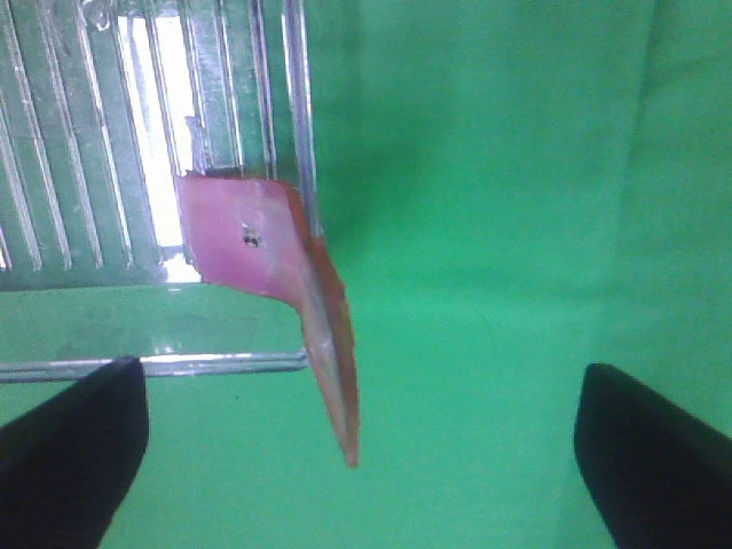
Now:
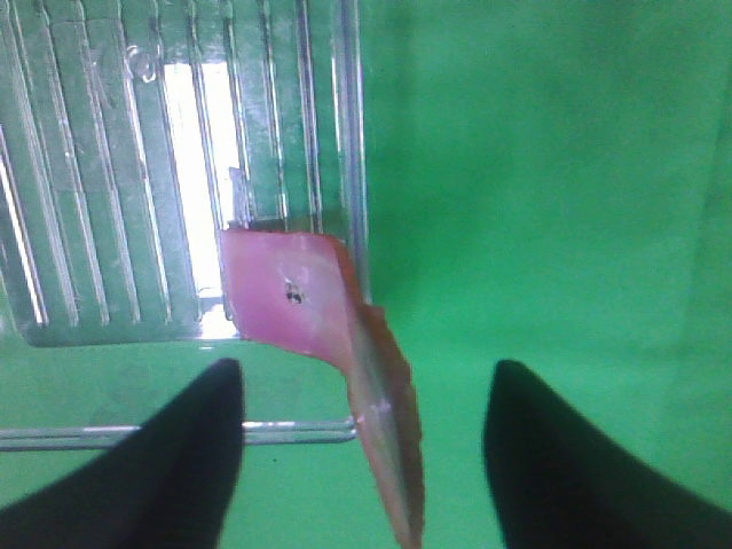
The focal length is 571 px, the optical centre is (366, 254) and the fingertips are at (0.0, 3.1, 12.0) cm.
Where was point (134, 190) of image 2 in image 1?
[92, 137]
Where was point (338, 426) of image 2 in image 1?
[292, 357]
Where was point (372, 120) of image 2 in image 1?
[322, 72]
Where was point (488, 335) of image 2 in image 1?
[434, 277]
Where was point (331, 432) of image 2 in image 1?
[286, 362]
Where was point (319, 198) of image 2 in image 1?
[273, 147]
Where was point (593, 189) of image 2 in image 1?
[529, 140]
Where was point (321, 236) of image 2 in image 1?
[274, 182]
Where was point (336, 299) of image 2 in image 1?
[290, 242]
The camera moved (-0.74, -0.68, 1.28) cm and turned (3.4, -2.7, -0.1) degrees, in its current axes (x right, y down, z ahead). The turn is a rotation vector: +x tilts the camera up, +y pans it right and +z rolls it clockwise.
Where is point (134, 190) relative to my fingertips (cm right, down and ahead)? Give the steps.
In image 1: (92, 137)
Lens distortion: small
With the camera's turn undone = (92, 137) rotated by (-3.4, 2.7, 0.1) degrees = (127, 174)
Parallax in y = 174 − 190 = -16 px
Pixels from centre = 174 − 254 = -80 px
Depth = (focal length × move down − pixels from centre × move ahead) ÷ parallax = (571 × (-0.68) − (-80) × 1.28) ÷ (-16) = (-388.28 − (-102.4)) ÷ (-16) = -285.88 ÷ (-16) = 17.9 cm
Right of the camera = (x − centre x) × depth ÷ focal length = (134 − 366) × 17.9 ÷ 571 = -7.3 cm
Down from the camera = (y − centre y) × depth ÷ focal length = (190 − 254) × 17.9 ÷ 571 = -2.0 cm
Offset = (right, down, depth) − fingertips = (-7.3, -2.0, 17.9) − (0.0, 3.1, 12.0) = (-7.3, -5.1, 5.9) cm
Between the fingers? no
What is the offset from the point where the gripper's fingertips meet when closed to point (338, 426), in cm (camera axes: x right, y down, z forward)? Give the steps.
In image 1: (292, 357)
Lens distortion: small
With the camera's turn undone = (292, 357) rotated by (-3.4, 2.7, 0.1) degrees = (318, 392)
Parallax in y = 392 − 426 = -34 px
Pixels from centre = 392 − 254 = 138 px
Depth = (focal length × move down − pixels from centre × move ahead) ÷ parallax = (571 × (-0.68) − 138 × 1.28) ÷ (-34) = (-388.28 − 176.64) ÷ (-34) = -564.92 ÷ (-34) = 16.6 cm
Right of the camera = (x − centre x) × depth ÷ focal length = (338 − 366) × 16.6 ÷ 571 = -0.8 cm
Down from the camera = (y − centre y) × depth ÷ focal length = (426 − 254) × 16.6 ÷ 571 = 5.0 cm
Offset = (right, down, depth) − fingertips = (-0.8, 5.0, 16.6) − (0.0, 3.1, 12.0) = (-0.8, 1.9, 4.6) cm
Between the fingers? no
